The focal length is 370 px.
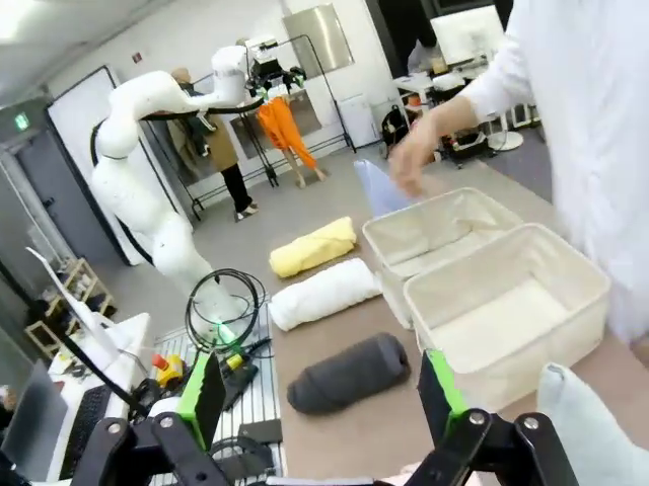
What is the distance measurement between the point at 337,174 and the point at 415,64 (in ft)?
4.965

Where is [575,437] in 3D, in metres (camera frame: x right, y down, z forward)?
(0.269, 0.201, 0.293)

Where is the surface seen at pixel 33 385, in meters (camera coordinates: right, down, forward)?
(-0.854, 0.396, 0.786)

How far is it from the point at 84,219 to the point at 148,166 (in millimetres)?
1181

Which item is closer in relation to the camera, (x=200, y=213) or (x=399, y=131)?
(x=399, y=131)

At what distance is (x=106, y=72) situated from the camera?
3.170 m

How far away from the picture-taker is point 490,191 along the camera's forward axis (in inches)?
100.11

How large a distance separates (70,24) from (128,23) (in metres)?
0.943

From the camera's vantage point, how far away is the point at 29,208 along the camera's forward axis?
3.110 m

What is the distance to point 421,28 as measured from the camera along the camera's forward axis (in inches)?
144.14

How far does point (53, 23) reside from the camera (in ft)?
7.297

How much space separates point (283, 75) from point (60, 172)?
405.2cm

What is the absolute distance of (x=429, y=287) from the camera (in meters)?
0.610

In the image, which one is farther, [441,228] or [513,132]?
[513,132]

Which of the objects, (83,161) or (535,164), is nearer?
(535,164)

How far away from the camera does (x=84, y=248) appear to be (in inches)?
156.06

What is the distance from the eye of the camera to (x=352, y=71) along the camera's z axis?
4.006 m

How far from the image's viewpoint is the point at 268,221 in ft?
11.286

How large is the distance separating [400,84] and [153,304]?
3.083 m

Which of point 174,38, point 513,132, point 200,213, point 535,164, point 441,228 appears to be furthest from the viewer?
point 200,213

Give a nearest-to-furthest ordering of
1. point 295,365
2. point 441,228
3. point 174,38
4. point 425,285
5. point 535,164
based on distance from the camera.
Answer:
point 425,285
point 295,365
point 441,228
point 535,164
point 174,38

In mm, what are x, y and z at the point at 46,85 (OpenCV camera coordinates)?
(-3566, -2113, 3393)

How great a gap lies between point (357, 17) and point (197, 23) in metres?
1.871
